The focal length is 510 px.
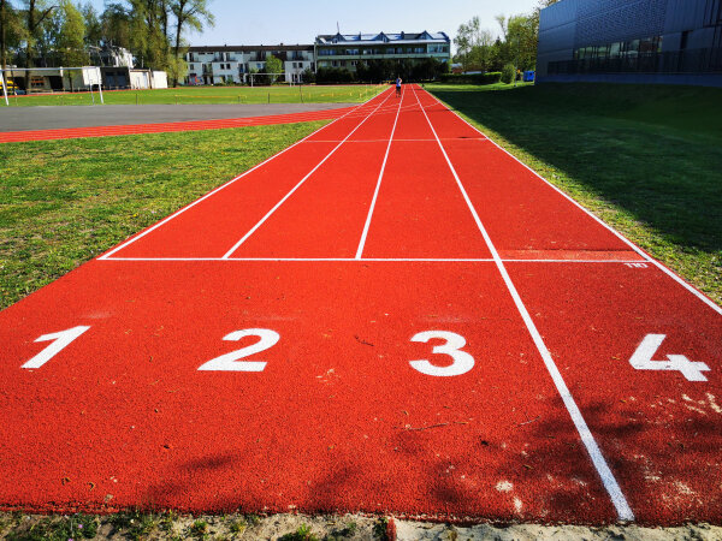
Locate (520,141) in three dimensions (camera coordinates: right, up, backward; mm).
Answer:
(5825, 4726, -18594)

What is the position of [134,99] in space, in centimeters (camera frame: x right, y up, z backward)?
(-2209, 1670, -4956)

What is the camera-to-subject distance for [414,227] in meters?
8.64

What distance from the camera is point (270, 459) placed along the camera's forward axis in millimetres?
3520

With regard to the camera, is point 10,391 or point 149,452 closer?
point 149,452

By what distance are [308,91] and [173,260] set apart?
56.2m

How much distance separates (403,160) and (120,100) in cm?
4277

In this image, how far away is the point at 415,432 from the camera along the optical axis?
3775 mm

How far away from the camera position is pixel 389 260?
23.6 feet

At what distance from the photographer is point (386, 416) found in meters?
3.96

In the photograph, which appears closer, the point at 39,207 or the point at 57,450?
the point at 57,450

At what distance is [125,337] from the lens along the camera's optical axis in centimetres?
521

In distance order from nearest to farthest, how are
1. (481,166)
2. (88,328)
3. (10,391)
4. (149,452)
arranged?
(149,452) → (10,391) → (88,328) → (481,166)

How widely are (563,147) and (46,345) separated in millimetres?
16419

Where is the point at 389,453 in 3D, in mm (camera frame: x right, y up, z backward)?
(198, -1287, -3568)

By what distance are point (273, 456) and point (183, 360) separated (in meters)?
1.67

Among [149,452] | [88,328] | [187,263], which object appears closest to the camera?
[149,452]

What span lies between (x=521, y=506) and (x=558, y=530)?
24cm

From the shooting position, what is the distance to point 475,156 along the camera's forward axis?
50.4 feet

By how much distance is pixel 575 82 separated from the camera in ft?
137

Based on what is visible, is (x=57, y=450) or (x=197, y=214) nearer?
(x=57, y=450)

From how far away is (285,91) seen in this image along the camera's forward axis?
201 feet

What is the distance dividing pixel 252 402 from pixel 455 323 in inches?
90.5
